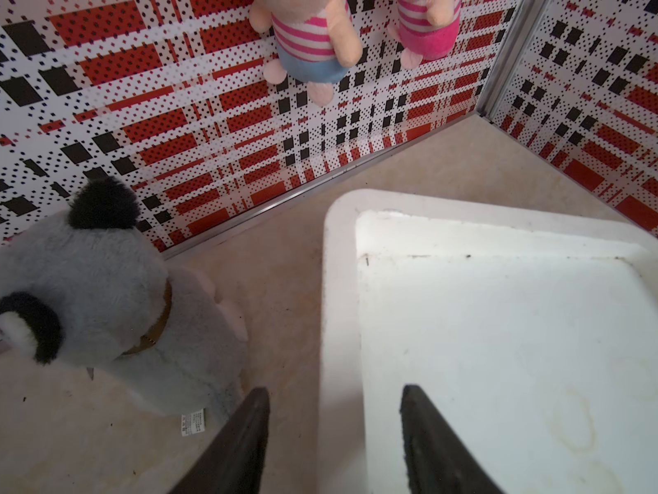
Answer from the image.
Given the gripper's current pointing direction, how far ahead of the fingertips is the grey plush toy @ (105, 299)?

4.0 inches.

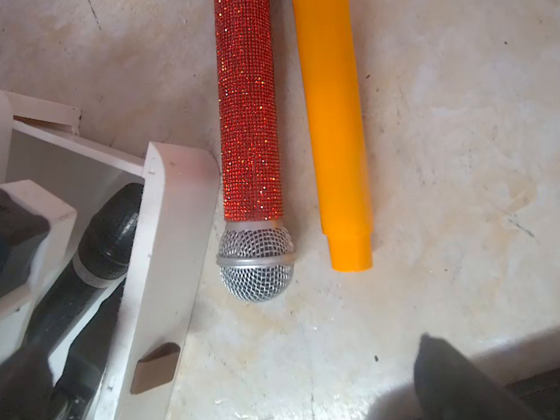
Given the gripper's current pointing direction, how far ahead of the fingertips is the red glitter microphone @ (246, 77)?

7.4 inches.

